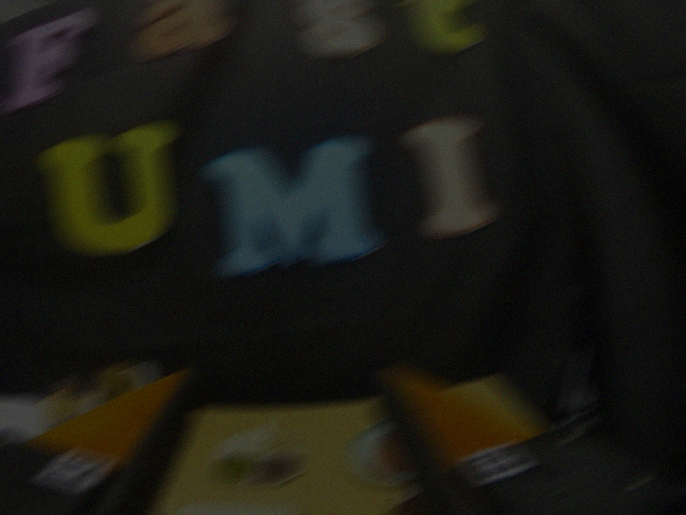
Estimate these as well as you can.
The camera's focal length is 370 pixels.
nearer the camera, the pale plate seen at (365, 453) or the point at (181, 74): the pale plate seen at (365, 453)
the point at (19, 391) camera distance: 67.6cm
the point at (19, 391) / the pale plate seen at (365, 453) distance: 95.4cm
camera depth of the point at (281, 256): 79.1cm
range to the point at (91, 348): 71.9cm
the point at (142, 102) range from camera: 67.5cm
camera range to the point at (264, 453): 57.3cm
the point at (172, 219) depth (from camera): 73.3cm
